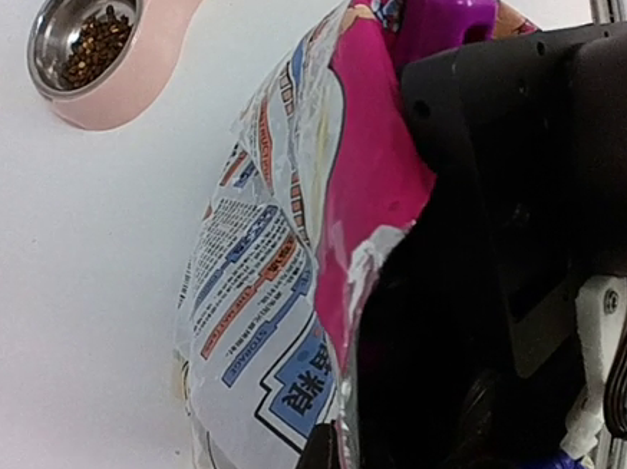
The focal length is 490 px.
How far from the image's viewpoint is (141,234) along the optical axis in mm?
404

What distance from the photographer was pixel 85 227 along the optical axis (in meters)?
0.419

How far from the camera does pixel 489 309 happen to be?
8.5cm

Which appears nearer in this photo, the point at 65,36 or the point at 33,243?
the point at 65,36

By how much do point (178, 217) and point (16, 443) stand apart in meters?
0.329

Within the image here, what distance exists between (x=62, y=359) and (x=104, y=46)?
0.297 metres

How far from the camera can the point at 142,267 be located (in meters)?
0.402

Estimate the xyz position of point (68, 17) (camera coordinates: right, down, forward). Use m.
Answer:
(-0.240, -0.202, 0.397)

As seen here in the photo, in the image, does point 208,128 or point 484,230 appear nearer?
point 484,230

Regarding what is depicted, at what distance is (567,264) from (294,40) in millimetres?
339

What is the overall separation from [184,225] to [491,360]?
1.107 feet

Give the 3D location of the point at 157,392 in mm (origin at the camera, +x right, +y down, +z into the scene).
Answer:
(-136, 138, 396)

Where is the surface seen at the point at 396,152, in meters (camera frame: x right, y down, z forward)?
(0.014, -0.014, 0.081)

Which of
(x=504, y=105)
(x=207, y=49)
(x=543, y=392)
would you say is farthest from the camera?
(x=207, y=49)

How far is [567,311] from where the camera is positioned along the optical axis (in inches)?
3.68

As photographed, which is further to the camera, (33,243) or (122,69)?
(33,243)

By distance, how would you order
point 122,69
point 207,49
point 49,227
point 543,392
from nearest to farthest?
point 543,392, point 122,69, point 207,49, point 49,227

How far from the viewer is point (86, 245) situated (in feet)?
1.370

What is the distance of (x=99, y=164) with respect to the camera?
41.8cm

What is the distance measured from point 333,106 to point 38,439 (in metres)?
0.508

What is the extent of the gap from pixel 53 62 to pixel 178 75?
13.0 cm

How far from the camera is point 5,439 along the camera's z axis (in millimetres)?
441

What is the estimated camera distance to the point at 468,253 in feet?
0.277
